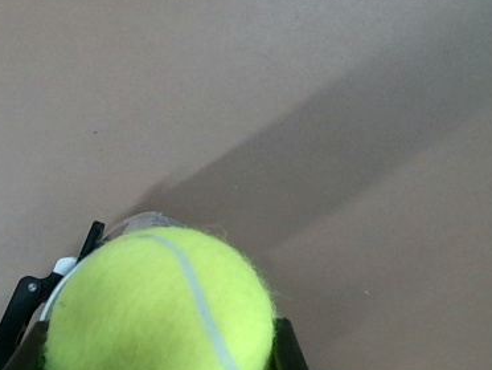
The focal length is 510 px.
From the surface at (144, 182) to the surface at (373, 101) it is 6.9 in.
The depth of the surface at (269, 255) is 15.3 in.
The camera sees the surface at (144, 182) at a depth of 14.6 in.
